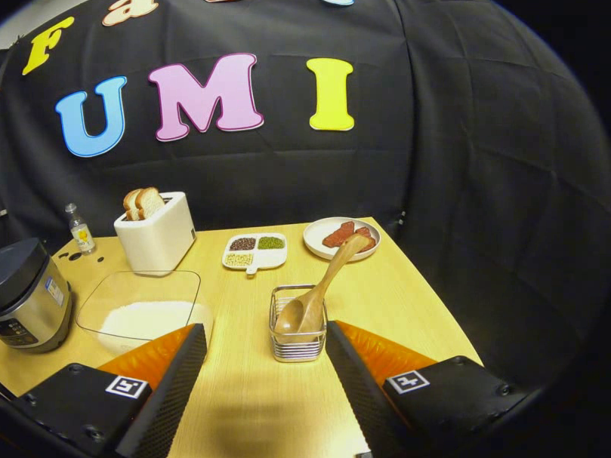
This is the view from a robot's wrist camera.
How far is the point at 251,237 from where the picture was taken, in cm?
65.7 centimetres
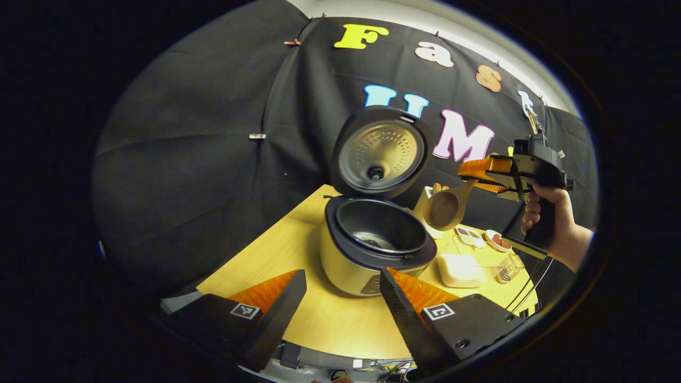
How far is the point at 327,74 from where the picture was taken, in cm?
67.7 centimetres
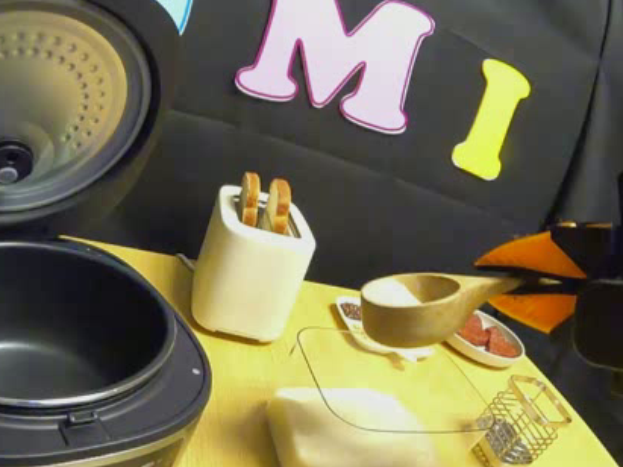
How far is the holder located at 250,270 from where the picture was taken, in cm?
56.9 centimetres
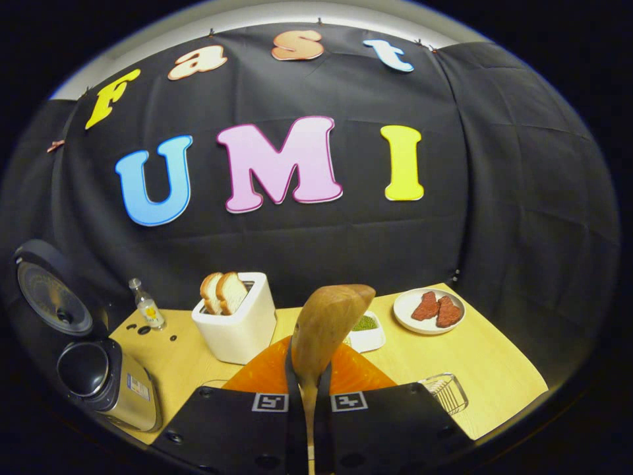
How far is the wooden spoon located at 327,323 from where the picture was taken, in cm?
8.1 centimetres
